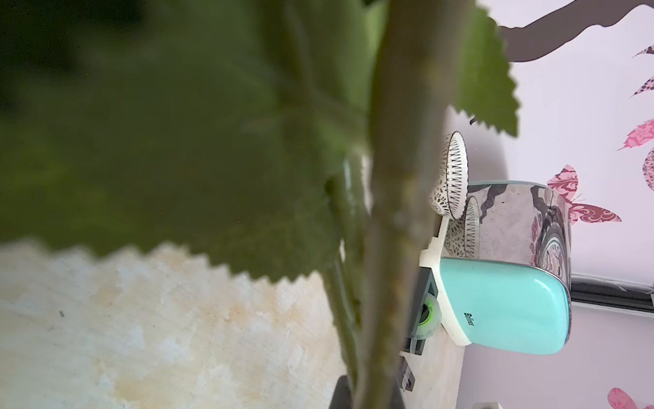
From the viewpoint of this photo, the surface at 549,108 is 0.500 m away.
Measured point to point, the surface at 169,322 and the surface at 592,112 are 0.615 m apart.
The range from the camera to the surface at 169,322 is 0.179 m.
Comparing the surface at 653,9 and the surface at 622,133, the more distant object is the surface at 622,133.
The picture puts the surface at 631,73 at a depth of 0.416 m.
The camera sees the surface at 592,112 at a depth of 0.476 m.
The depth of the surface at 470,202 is 0.490 m.
